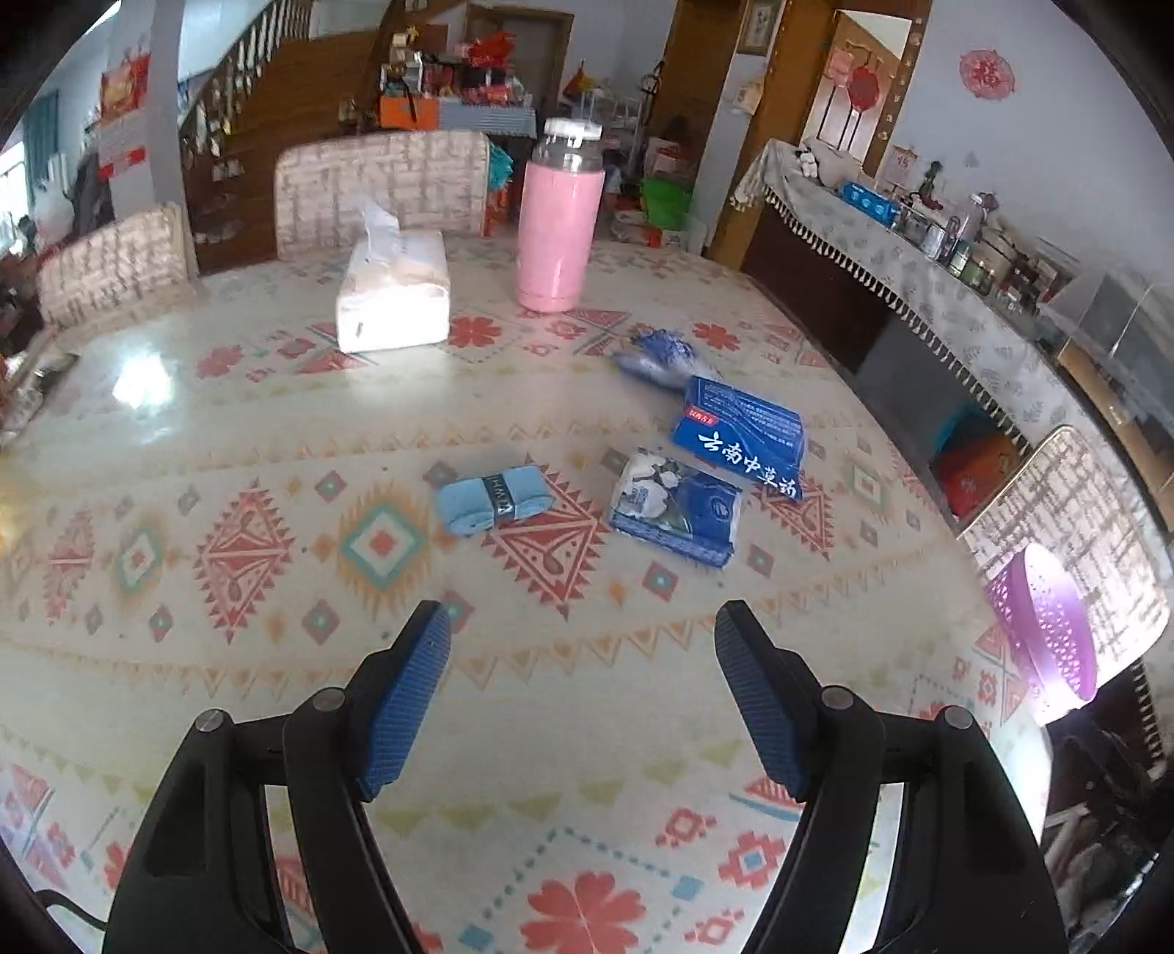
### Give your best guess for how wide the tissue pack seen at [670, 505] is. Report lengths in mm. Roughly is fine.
roughly 73 mm

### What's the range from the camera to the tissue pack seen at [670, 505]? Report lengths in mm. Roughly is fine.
roughly 251 mm

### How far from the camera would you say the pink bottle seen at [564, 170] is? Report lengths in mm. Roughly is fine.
roughly 301 mm

